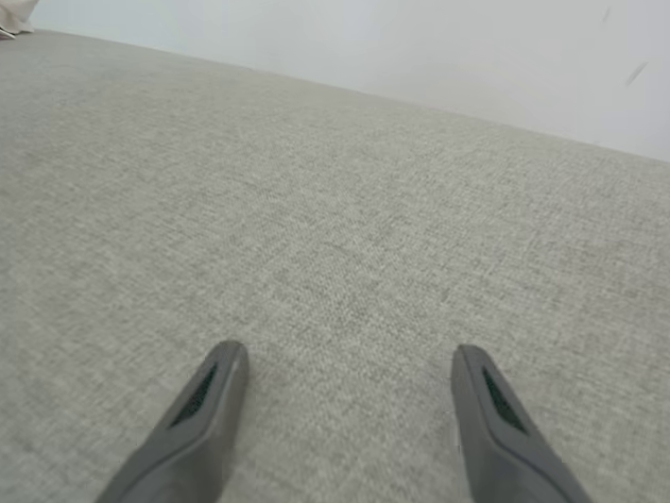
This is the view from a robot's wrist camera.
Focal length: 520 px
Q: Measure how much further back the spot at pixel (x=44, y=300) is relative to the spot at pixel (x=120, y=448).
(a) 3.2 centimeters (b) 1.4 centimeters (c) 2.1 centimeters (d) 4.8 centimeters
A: a
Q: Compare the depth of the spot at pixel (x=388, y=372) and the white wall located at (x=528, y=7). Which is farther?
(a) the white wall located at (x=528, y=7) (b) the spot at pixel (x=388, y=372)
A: a
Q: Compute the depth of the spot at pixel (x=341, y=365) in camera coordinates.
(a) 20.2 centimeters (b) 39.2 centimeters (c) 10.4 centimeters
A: c
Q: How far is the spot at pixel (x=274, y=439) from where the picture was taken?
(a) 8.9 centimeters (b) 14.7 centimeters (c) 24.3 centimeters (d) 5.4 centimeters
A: a
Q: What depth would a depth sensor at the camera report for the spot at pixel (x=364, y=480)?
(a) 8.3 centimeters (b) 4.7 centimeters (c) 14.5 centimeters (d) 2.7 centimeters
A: a
